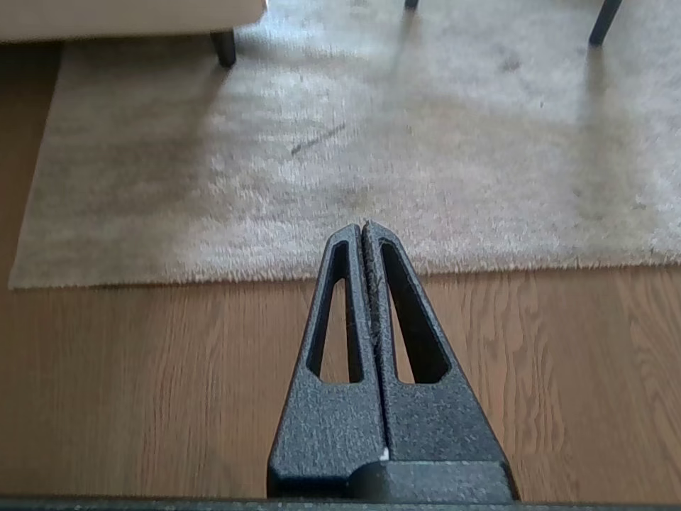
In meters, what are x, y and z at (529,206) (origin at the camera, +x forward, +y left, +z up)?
(0.773, -0.315, 0.082)

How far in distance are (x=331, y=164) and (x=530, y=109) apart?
38.4cm

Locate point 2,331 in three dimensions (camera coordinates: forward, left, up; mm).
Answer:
(695, 535, -121)

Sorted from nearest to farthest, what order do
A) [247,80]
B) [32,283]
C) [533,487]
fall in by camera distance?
[533,487], [32,283], [247,80]

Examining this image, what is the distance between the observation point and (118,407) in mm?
654

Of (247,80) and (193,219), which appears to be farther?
(247,80)

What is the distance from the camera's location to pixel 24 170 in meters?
0.801

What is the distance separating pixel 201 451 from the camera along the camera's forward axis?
63.2 cm

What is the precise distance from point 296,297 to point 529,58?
652 millimetres

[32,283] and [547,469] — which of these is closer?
[547,469]

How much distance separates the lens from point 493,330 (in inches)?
27.46

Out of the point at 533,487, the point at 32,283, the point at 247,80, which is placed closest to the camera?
the point at 533,487

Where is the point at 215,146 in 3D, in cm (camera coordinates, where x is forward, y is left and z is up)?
(81.3, 22.7, 19.6)

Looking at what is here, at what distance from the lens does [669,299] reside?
72.3 cm

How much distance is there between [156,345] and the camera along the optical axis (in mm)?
689

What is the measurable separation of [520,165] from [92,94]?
0.805 m

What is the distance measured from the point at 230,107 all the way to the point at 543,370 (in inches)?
27.37

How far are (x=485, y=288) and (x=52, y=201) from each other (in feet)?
2.445

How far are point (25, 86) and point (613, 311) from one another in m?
1.131

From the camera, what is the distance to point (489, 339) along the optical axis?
691 mm

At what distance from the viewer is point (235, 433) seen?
641 mm

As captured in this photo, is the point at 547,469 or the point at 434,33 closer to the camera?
the point at 547,469

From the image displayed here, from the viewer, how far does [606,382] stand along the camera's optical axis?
0.671 metres
